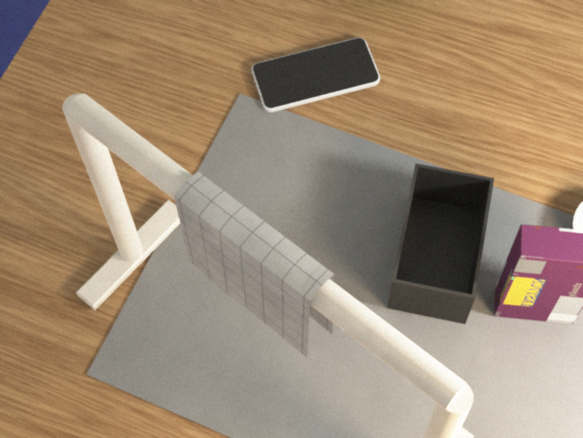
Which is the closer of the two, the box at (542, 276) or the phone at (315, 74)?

The box is closer to the camera.

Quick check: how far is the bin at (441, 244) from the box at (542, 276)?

~0.18 metres

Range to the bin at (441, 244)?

Somewhere near 1.24 metres.

